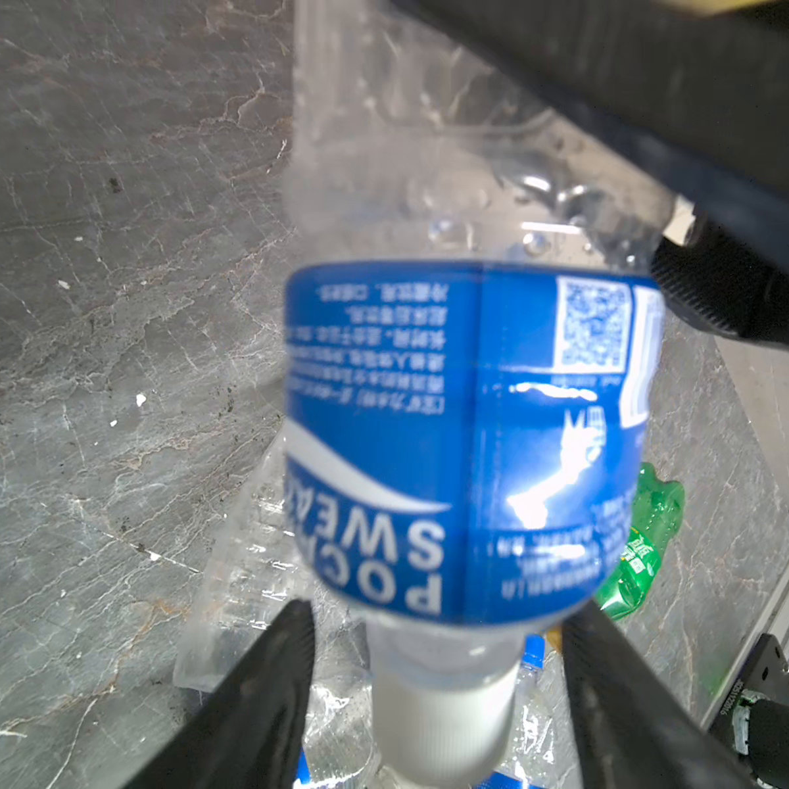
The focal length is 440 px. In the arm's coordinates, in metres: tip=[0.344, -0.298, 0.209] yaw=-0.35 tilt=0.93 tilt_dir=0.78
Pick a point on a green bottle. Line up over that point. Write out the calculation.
Green bottle: pixel (661, 497)
Where the gripper would land: (268, 577)
Gap right in the picture ≈ 0.291 m
Gap up in the picture ≈ 0.048 m
Picture right, in the arm's axes = (cos(yaw), sin(yaw)) = (cos(-0.35), sin(-0.35)) = (0.939, -0.343)
Picture up, in the arm's axes = (-sin(yaw), cos(yaw)) = (0.343, 0.939)
Move = gap right × picture right + gap up × picture up = 0.291 × (0.939, -0.343) + 0.048 × (0.343, 0.939) = (0.290, -0.055) m
Target = tip + move = (0.344, -0.298) + (0.290, -0.055) = (0.634, -0.353) m
Length of the move = √(0.290² + (-0.055)²) = 0.295 m
Lined up before moving (within 0.02 m)? 0.295 ≥ 0.02, so no
